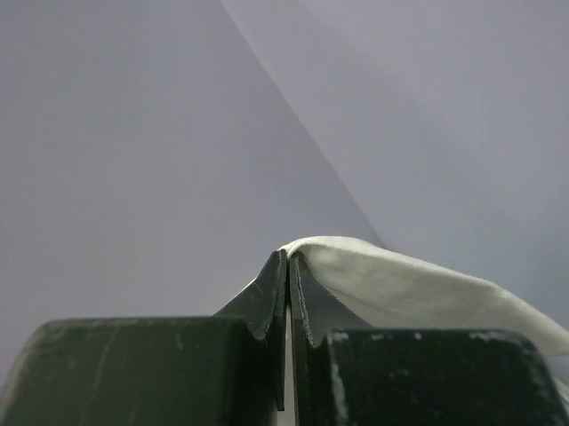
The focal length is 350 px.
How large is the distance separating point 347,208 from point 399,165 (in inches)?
14.72

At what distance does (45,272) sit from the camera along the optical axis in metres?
0.714

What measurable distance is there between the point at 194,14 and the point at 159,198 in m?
0.370

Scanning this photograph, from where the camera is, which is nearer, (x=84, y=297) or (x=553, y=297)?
(x=553, y=297)

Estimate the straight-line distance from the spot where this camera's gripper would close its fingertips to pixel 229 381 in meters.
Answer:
0.114

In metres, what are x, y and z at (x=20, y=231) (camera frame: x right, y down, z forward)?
(-0.530, 0.025, 0.674)

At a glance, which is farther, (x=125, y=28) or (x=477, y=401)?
(x=125, y=28)

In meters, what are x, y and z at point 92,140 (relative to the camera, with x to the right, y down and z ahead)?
(-0.385, -0.150, 0.668)

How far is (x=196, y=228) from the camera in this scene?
2.614 feet

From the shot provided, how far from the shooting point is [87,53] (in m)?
0.622

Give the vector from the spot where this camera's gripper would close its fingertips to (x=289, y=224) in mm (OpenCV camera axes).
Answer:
(-4, -4, 728)

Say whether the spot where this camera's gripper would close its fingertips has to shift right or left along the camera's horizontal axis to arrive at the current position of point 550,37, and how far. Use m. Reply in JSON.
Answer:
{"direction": "right", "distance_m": 0.178}

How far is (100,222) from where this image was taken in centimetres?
71.9

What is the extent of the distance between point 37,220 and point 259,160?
46.2 cm

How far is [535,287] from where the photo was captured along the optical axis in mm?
465

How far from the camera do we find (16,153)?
632 mm

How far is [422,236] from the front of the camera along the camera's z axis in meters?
0.695

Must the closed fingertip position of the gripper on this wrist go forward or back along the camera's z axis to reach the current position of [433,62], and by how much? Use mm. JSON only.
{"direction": "forward", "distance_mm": 185}

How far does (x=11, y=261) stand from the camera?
685 mm

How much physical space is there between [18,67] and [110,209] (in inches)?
11.29

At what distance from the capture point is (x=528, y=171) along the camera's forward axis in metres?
0.333

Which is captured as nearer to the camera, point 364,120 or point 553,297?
point 553,297

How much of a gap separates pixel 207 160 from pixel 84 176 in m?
0.243

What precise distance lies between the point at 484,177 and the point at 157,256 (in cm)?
66.4

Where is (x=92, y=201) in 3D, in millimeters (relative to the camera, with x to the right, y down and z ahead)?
(-402, -35, 703)

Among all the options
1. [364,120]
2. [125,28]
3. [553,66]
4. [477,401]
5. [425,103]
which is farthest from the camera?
[125,28]

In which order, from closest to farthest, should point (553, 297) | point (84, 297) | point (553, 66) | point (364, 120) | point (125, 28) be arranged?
1. point (553, 66)
2. point (553, 297)
3. point (364, 120)
4. point (125, 28)
5. point (84, 297)
